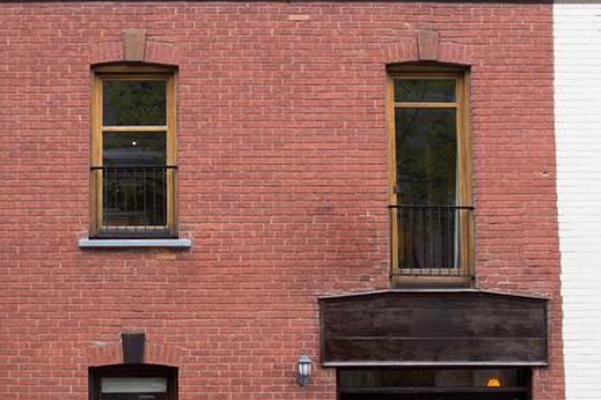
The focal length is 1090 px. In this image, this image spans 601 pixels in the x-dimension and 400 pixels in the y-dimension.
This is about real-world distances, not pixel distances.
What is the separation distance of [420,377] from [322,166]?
96.7 inches

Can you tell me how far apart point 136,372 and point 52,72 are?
330 centimetres

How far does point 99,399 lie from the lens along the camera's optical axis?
11.3m

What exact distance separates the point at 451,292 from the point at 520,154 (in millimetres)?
1675

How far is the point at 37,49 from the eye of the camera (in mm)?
11547

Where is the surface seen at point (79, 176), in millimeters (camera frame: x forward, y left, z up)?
(11400, 2326, 248)

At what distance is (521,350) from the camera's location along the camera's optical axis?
1149 cm

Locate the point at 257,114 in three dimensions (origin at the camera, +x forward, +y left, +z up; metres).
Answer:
(11.60, 0.46, 0.91)

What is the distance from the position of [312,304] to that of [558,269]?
2638 millimetres

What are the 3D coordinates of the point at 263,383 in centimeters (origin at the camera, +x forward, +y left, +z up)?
(1122, 39, -190)

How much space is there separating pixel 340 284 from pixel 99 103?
3.22 m

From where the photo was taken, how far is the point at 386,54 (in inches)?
463

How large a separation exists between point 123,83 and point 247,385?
3.51 meters

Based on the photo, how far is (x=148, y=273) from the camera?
445 inches

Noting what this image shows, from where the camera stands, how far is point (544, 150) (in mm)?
11794

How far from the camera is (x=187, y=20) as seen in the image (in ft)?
38.3

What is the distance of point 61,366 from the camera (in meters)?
11.1

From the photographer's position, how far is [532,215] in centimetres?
1169
